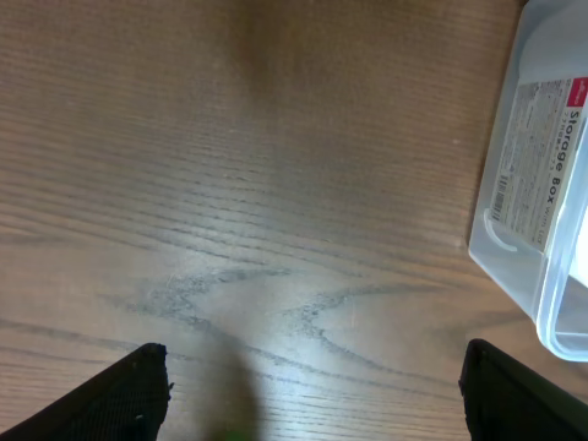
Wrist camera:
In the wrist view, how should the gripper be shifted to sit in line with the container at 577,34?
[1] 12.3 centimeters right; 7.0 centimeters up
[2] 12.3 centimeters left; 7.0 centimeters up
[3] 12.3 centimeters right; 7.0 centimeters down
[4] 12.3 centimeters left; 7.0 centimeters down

1

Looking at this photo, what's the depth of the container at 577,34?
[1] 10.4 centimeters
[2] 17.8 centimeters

2

